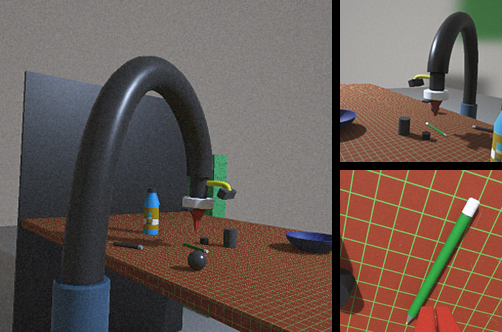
Euclidean distance the pen seen at (x=443, y=256) to the spot at pixel (x=438, y=225) (millimeters)	22
the spot at pixel (x=350, y=316) z-depth (millimeters)	175
the pen seen at (x=443, y=256) distance to camera (millimeters)	145
the spot at pixel (x=347, y=306) → the spot at pixel (x=456, y=187) length (millimeters)	130
camera distance difference the spot at pixel (x=347, y=306) vs the spot at pixel (x=448, y=232) (millimeters)	25
sensor-to-spot at pixel (x=456, y=187) distance (millimeters)	133
the spot at pixel (x=401, y=171) range from camera (millimeters)	128
